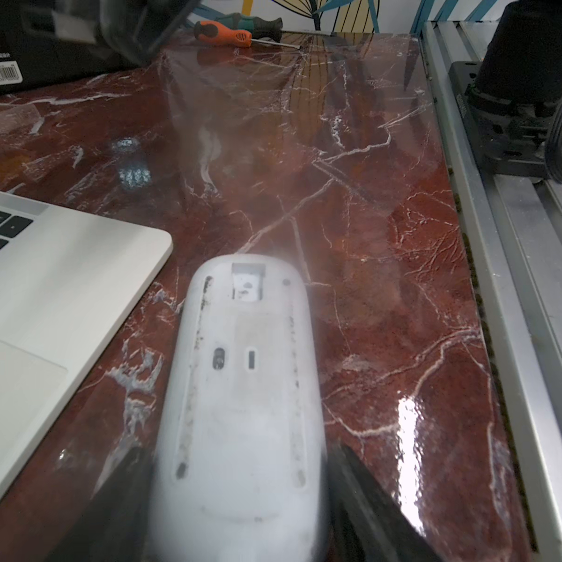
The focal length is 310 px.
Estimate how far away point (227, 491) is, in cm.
8.3
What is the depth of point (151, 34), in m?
0.095
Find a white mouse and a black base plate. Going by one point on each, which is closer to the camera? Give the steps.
White mouse: pixel (240, 500), depth ~ 8.1 cm
Black base plate: pixel (505, 155), depth ~ 21.4 cm
Depths: 8.1 < 21.4
Answer: white mouse
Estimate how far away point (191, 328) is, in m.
0.121
